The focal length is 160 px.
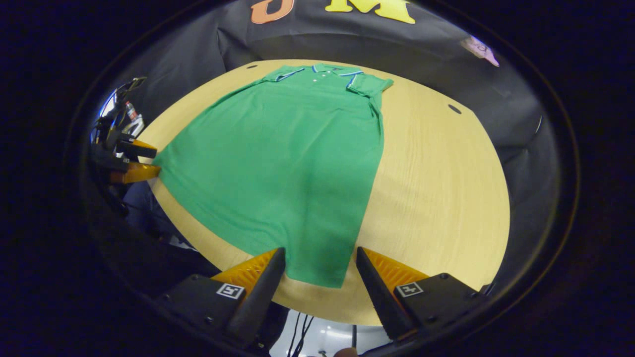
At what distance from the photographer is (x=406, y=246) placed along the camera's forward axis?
0.14 m

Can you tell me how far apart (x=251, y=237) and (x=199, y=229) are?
77mm

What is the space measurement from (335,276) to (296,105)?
304 millimetres

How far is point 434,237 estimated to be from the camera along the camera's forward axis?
0.14 metres

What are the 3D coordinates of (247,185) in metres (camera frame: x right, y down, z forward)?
(-0.086, 0.004, 0.179)

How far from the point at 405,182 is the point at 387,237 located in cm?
8.2

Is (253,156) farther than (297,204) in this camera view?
Yes

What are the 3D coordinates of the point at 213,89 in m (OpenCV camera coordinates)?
(-0.369, -0.373, 0.367)

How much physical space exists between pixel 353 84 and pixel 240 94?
11.00 inches

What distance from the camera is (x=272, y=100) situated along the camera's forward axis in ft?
0.90

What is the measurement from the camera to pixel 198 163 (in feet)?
0.65

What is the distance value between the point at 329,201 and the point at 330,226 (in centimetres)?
3.0

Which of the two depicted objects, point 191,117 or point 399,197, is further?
point 191,117

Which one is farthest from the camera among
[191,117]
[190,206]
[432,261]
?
[191,117]

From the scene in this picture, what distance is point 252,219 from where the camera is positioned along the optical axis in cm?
15.8

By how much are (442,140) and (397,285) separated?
0.983ft

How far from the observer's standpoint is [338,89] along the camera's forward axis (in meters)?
0.30

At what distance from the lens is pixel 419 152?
20.7 cm

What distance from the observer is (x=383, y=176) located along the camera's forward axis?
18.4cm

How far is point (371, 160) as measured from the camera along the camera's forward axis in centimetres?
19.6

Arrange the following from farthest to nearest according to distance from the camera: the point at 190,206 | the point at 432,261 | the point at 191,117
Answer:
the point at 191,117 → the point at 190,206 → the point at 432,261

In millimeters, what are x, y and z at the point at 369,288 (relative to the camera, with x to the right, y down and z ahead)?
(39, 92, 91)
